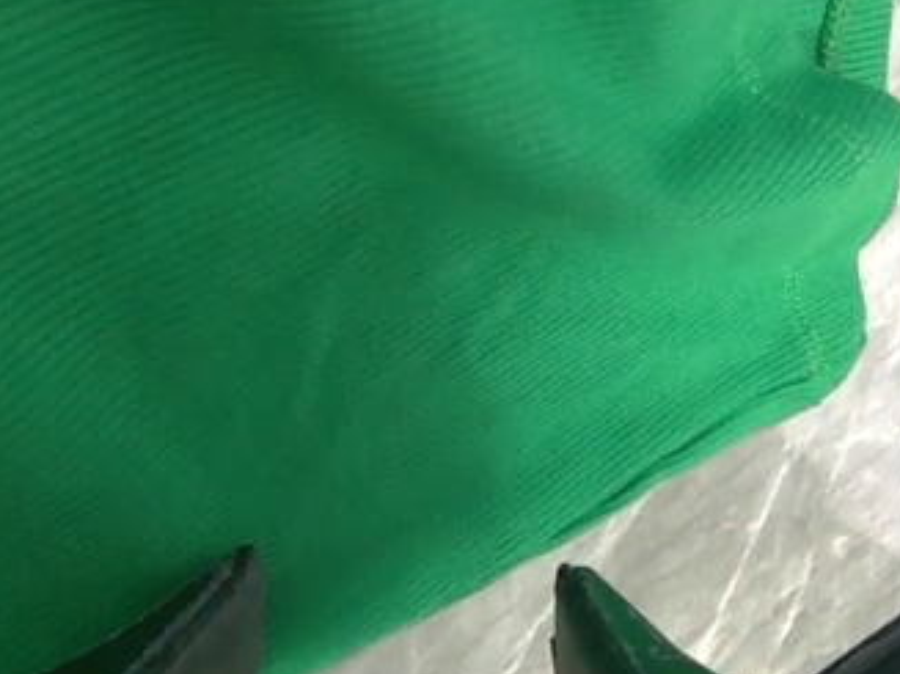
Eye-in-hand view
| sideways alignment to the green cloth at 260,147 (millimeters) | left 16 |
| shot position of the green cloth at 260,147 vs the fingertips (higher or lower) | higher |
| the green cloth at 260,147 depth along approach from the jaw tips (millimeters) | 23 |
